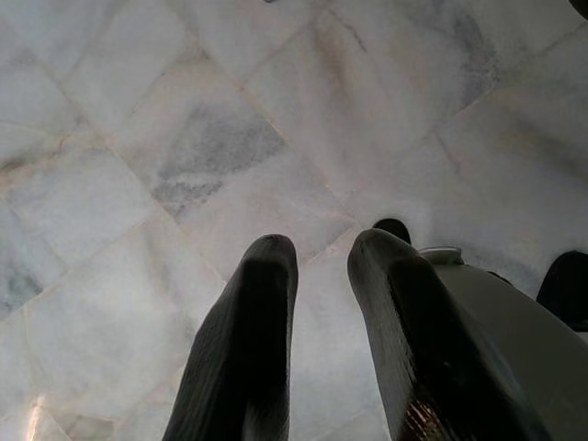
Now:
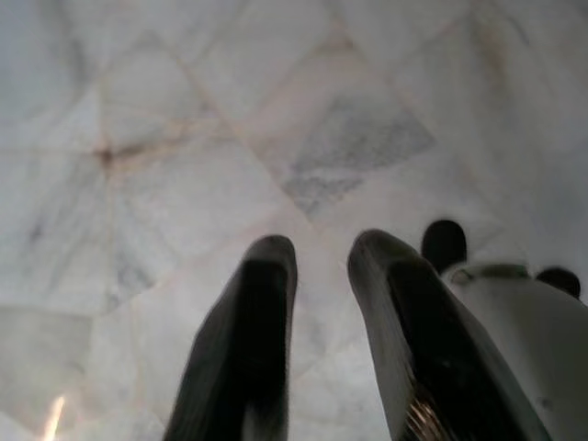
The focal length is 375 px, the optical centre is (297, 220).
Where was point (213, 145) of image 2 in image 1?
[88, 156]
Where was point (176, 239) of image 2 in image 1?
[59, 246]
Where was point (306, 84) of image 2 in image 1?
[168, 95]
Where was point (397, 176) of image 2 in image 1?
[253, 179]
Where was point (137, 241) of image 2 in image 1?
[24, 250]
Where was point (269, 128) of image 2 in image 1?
[137, 137]
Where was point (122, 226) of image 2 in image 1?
[10, 236]
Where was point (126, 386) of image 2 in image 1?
[22, 388]
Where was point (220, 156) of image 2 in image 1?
[95, 166]
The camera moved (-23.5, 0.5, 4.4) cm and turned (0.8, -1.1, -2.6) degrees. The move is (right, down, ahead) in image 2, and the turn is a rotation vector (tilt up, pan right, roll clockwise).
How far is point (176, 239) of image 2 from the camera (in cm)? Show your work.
Match in image 1: (59, 246)
Lens distortion: small
Corrected for the turn = (59, 246) rotated by (-0.8, 1.1, 2.6) degrees = (68, 240)
Disparity in x = 68 - 176 = -108 px
Pixels from centre = 68 - 297 = -229 px
Depth = (focal length × move right - pixels from centre × move ahead) / disparity = (375 × (-23.5) - (-229) × 4.4) / (-108) = (-8812.5 - (-1007.6)) / (-108) = -7804.9 / (-108) = 72.3 cm
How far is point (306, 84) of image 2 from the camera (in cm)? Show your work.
Match in image 1: (168, 95)
Lens distortion: small
Corrected for the turn = (168, 95) rotated by (-0.8, 1.1, 2.6) degrees = (182, 96)
Disparity in x = 182 - 306 = -124 px
Pixels from centre = 182 - 297 = -115 px
Depth = (focal length × move right - pixels from centre × move ahead) / disparity = (375 × (-23.5) - (-115) × 4.4) / (-124) = (-8812.5 - (-506)) / (-124) = -8306.5 / (-124) = 67.0 cm
